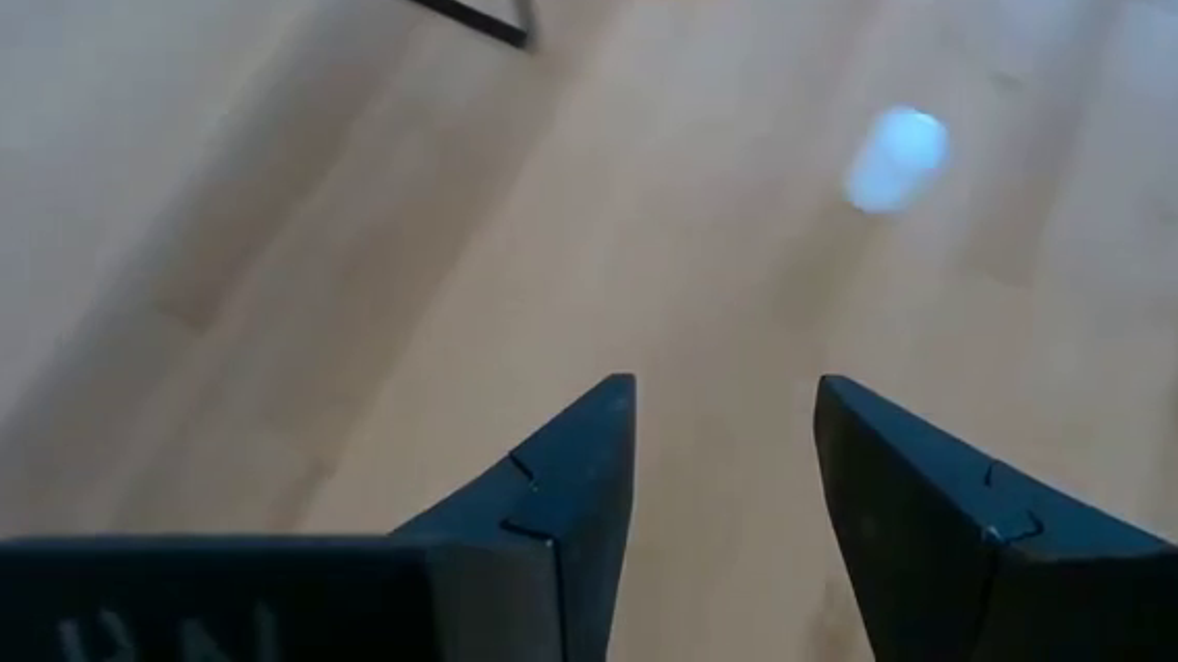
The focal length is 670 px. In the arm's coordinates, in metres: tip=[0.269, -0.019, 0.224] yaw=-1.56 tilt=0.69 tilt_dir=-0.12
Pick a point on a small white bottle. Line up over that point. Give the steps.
Small white bottle: pixel (892, 156)
Going straight down, the gripper lands at: (634, 490)
Gap right in the image ≈ 0.120 m
Gap up in the image ≈ 0.154 m
Image right, in the arm's axes = (cos(yaw), sin(yaw)) = (cos(-1.56), sin(-1.56)) = (0.011, -1.000)
Image up, in the arm's axes = (-sin(yaw), cos(yaw)) = (1.000, 0.011)
Move = gap right × image right + gap up × image up = 0.120 × (0.011, -1.000) + 0.154 × (1.000, 0.011) = (0.155, -0.118) m
Goal = tip + move = (0.269, -0.019) + (0.155, -0.118) = (0.424, -0.137) m
Distance to move = √(0.155² + (-0.118)²) = 0.195 m
Already lined up (within 0.02 m)? 0.195 ≥ 0.02, so no
